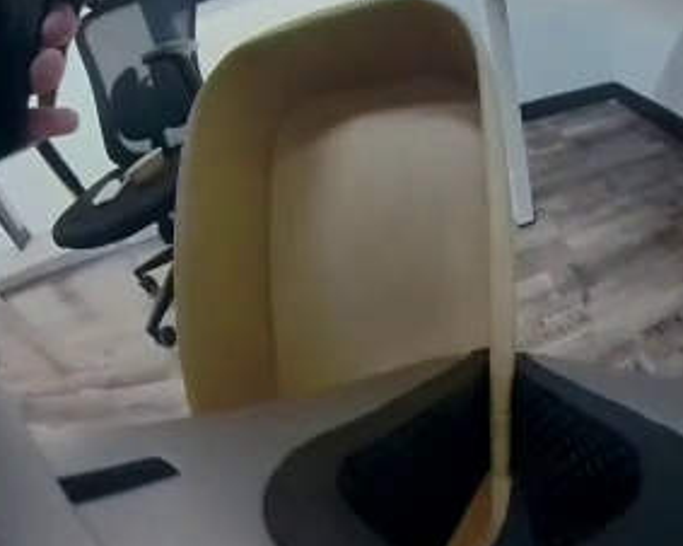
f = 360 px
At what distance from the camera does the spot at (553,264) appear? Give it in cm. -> 95.9 cm
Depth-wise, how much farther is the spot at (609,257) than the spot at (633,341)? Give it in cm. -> 17.5 cm
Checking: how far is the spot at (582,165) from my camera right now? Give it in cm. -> 118.7 cm
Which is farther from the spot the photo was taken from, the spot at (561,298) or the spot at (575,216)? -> The spot at (575,216)
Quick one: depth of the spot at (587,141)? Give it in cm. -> 127.9 cm
